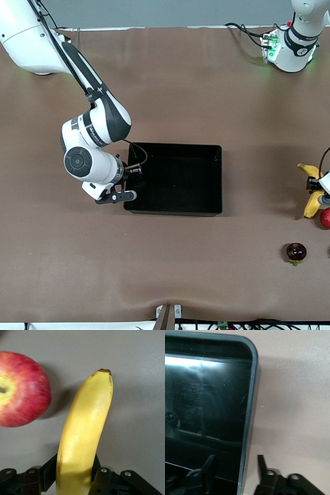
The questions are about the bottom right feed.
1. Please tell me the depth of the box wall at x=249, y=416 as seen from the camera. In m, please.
0.085
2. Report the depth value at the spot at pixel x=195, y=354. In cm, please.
17.9
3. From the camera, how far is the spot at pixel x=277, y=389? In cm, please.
18.6
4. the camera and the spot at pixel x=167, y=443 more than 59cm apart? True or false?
false
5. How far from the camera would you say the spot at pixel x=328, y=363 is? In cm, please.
16.4
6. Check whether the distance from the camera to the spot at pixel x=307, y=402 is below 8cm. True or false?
false
